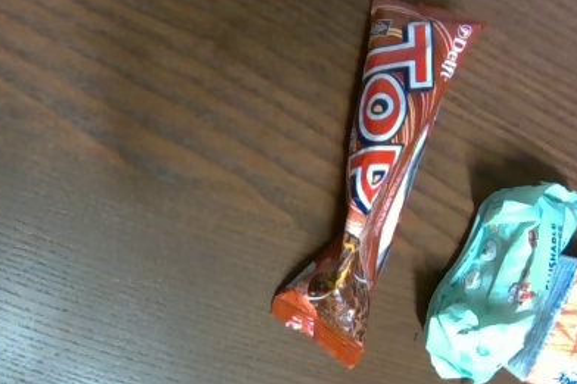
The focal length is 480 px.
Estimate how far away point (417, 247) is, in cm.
26.3
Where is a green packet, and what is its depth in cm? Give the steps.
Position in the image: (486, 303)
Endpoints: (451, 376), (544, 184)
Apparent span = √((544 − 451)² + (376 − 184)²) = 213 px
Actual span ≈ 10.7 cm
Depth = focal length × actual span ÷ apparent span = 480 × 10.7 ÷ 213 = 24.1 cm
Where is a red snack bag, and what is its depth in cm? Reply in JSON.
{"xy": [421, 38], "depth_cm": 20.9}
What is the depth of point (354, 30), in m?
0.23
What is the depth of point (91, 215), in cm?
22.6
